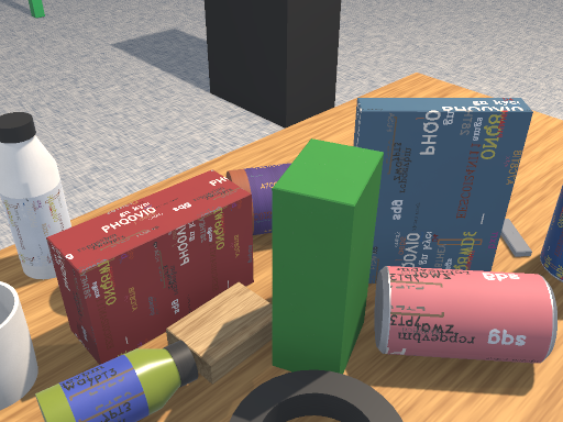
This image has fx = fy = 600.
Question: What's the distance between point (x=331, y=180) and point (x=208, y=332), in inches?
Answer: 6.4

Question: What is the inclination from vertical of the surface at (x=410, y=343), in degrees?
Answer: 2

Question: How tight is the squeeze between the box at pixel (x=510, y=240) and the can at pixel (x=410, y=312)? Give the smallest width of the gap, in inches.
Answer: 3.5

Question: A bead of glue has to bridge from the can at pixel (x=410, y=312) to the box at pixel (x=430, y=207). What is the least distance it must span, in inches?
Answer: 1.3

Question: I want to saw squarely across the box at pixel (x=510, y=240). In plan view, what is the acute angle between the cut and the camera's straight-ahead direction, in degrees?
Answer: 85

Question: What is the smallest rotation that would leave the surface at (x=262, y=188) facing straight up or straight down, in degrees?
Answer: 36

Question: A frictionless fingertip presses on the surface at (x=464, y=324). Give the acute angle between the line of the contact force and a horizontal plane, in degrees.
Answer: 30

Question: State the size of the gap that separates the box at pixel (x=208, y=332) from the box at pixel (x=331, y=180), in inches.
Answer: 0.2

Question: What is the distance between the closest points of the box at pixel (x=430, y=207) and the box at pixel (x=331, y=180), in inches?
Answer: 1.6

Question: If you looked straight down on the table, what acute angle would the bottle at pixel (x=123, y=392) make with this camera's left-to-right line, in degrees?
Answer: 34

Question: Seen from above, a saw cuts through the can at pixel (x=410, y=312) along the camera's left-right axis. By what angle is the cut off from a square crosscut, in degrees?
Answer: 86

